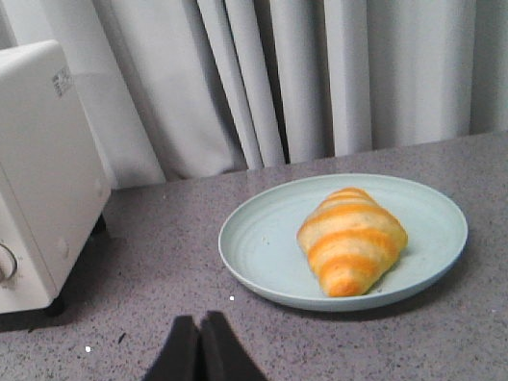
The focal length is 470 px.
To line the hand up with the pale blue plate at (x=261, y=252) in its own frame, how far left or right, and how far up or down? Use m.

0.057 m to the right / 0.111 m down.

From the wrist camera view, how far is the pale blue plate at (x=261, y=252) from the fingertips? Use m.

0.326 m.

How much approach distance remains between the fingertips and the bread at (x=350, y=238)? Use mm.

231 mm.

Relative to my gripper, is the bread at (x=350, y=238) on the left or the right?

Right.

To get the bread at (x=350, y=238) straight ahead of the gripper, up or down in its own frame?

Down.

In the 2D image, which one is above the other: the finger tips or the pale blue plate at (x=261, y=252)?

The pale blue plate at (x=261, y=252).

